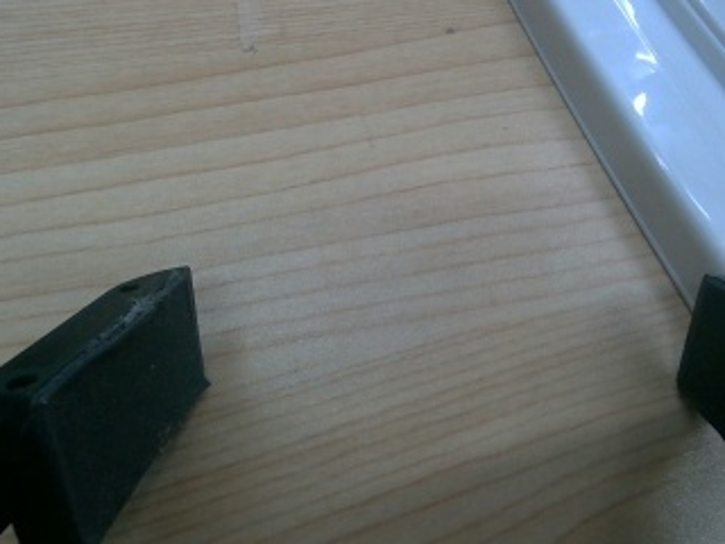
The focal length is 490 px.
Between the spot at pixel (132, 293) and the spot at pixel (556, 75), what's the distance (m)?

0.115

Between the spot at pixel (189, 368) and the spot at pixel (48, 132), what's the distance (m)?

0.084

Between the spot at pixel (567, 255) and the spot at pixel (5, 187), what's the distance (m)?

0.132

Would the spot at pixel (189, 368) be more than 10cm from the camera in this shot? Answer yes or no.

no

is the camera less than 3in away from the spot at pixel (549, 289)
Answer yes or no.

no

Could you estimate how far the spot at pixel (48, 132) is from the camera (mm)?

127

